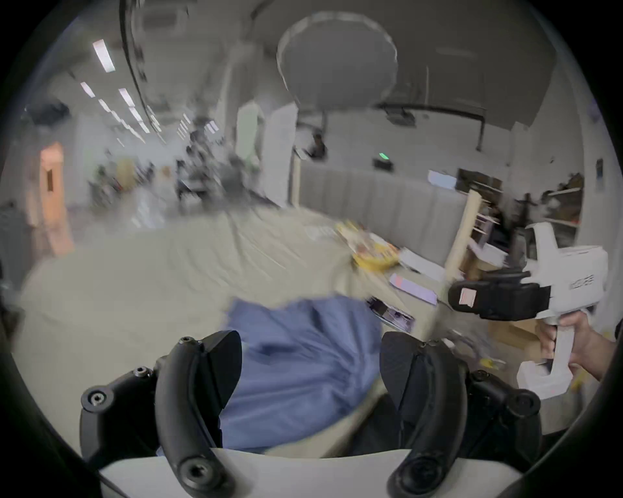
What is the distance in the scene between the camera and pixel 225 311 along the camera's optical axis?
397mm

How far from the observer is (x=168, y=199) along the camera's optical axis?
347.3 centimetres

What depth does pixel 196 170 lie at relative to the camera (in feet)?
11.102

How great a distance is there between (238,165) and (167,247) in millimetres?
3465

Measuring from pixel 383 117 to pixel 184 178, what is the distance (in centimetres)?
676.7

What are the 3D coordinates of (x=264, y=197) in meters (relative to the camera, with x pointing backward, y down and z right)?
(-3.736, -1.099, -0.992)

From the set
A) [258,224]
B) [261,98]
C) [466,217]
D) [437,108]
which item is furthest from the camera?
[261,98]

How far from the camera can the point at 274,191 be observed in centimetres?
332.1

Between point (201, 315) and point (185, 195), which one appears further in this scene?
point (185, 195)

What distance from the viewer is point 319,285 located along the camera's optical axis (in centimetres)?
54.6

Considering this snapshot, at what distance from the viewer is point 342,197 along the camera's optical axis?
107.8 cm

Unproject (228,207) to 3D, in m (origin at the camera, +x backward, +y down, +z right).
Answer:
(-3.206, -0.807, -1.562)

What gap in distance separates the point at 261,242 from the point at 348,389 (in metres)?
0.641

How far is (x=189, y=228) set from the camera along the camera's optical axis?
2.674 ft

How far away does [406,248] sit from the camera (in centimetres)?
86.3

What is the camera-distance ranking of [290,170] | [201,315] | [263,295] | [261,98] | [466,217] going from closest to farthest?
[201,315]
[263,295]
[466,217]
[290,170]
[261,98]

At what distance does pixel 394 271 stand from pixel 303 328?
0.463 meters

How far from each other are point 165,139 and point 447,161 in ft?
30.922

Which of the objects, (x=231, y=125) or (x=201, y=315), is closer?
(x=201, y=315)

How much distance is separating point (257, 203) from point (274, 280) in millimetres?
3423

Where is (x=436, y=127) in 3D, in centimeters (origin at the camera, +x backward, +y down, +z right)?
(-433.1, -408.8, 415.2)

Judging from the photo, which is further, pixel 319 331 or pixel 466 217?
pixel 466 217

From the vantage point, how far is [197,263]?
21.88 inches
